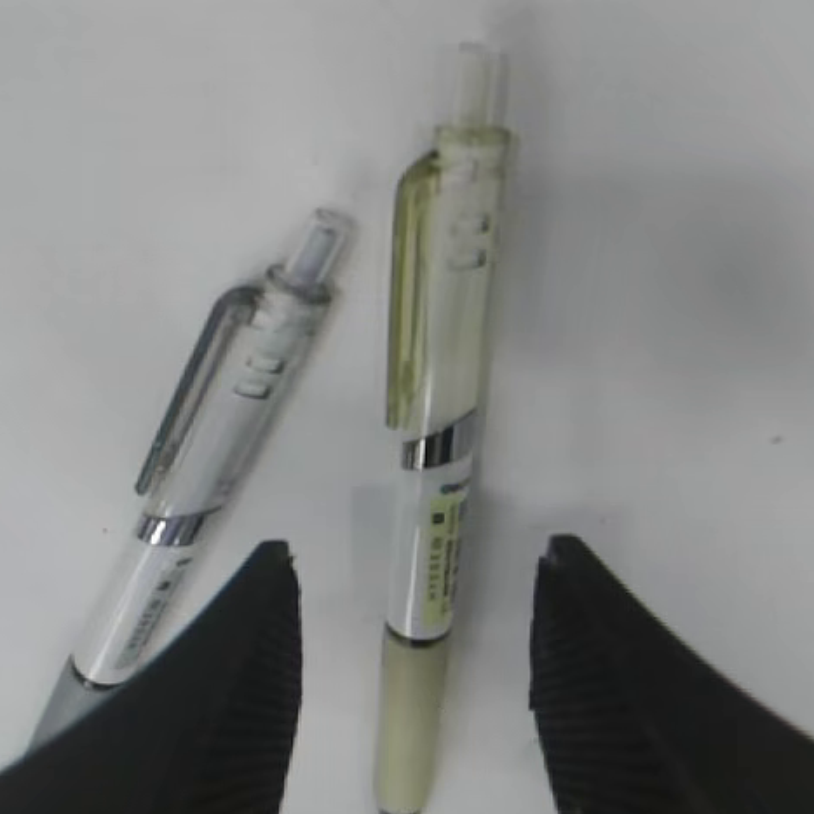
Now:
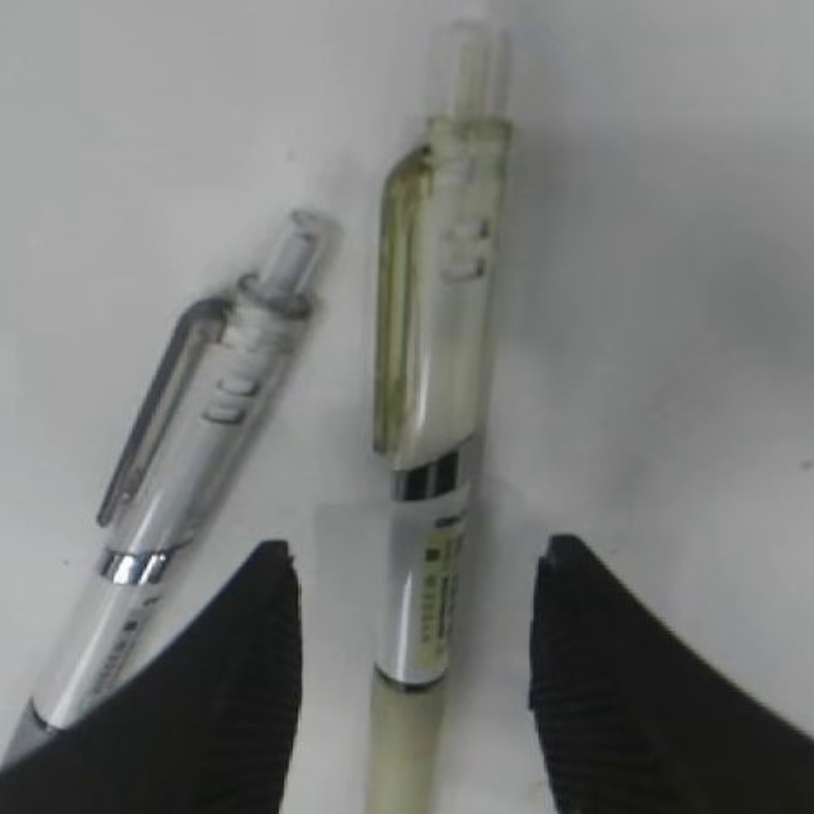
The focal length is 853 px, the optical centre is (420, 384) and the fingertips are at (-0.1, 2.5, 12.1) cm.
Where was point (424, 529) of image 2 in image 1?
[430, 494]
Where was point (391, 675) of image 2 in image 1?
[399, 631]
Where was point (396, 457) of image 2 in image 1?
[406, 430]
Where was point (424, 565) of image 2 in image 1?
[430, 528]
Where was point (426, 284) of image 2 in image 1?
[433, 272]
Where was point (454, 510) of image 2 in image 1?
[458, 478]
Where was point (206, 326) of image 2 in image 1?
[238, 311]
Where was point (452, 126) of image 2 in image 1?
[457, 133]
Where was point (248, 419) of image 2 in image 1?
[274, 394]
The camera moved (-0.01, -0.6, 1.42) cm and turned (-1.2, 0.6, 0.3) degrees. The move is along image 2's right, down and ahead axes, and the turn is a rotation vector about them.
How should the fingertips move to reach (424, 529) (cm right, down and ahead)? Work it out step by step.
Same point in image 1: (430, 494)
Lens distortion: small
Without the rotation = (430, 494) rotated by (1.2, -0.6, -0.3) degrees = (422, 476)
Shift in y = 476 - 529 = -53 px
Pixels from centre = 476 - 384 = 92 px
Depth = (focal length * move down - pixels from centre * move ahead) / shift = (853 * (-0.6) - 92 * 1.42) / (-53) = (-511.8 - 130.64) / (-53) = -642.44 / (-53) = 12.1 cm
Right of the camera = (x - centre x) * depth / focal length = (424 - 420) * 12.1 / 853 = 0.1 cm
Down from the camera = (y - centre y) * depth / focal length = (529 - 384) * 12.1 / 853 = 2.1 cm
Offset = (right, down, depth) - fingertips = (0.1, 2.1, 12.1) - (-0.1, 2.5, 12.1) = (0.2, -0.4, 0.0) cm
If I closed now, would that point be between the fingertips? yes
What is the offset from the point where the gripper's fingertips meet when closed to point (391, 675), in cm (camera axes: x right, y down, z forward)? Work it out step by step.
Same point in image 1: (399, 631)
Lens distortion: small
Without the rotation = (399, 631) rotated by (1.2, -0.6, -0.3) degrees = (391, 612)
Shift in y = 612 - 675 = -63 px
Pixels from centre = 612 - 384 = 228 px
Depth = (focal length * move down - pixels from centre * move ahead) / shift = (853 * (-0.6) - 228 * 1.42) / (-63) = (-511.8 - 323.76) / (-63) = -835.56 / (-63) = 13.3 cm
Right of the camera = (x - centre x) * depth / focal length = (391 - 420) * 13.3 / 853 = -0.5 cm
Down from the camera = (y - centre y) * depth / focal length = (675 - 384) * 13.3 / 853 = 4.5 cm
Offset = (right, down, depth) - fingertips = (-0.5, 4.5, 13.3) - (-0.1, 2.5, 12.1) = (-0.4, 2.0, 1.2) cm
If I closed now, would that point be between the fingertips? no
